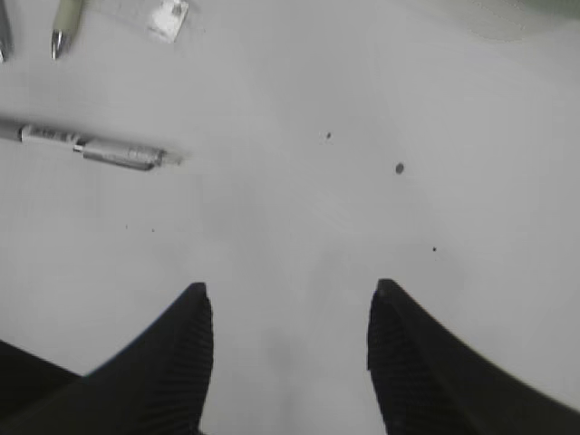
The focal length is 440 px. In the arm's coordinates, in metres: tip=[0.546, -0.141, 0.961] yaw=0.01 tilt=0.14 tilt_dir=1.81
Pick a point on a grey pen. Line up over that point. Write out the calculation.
Grey pen: pixel (67, 18)
Going straight down, the gripper lands at: (290, 163)
Gap right in the picture ≈ -0.129 m
Gap up in the picture ≈ 0.084 m
Picture right, in the arm's axes = (cos(yaw), sin(yaw)) = (cos(0.01), sin(0.01)) = (1.000, 0.010)
Picture up, in the arm's axes = (-sin(yaw), cos(yaw)) = (-0.010, 1.000)
Move = gap right * picture right + gap up * picture up = -0.129 * (1.000, 0.010) + 0.084 * (-0.010, 1.000) = (-0.130, 0.083) m
Goal = tip + move = (0.546, -0.141) + (-0.130, 0.083) = (0.416, -0.058) m
Length of the move = sqrt((-0.130)^2 + 0.083^2) = 0.154 m
Already lined up (within 0.02 m)? 0.154 >= 0.02, so no
